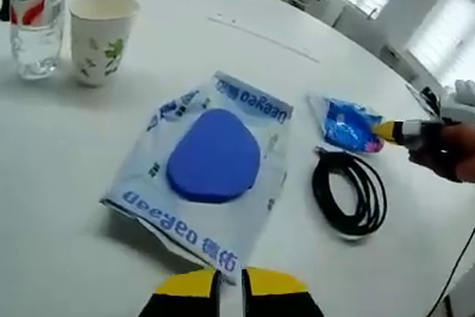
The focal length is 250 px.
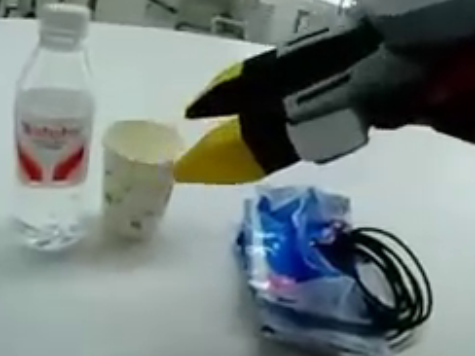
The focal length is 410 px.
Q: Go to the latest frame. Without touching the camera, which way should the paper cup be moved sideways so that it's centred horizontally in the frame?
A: right
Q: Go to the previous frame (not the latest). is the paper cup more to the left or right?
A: left
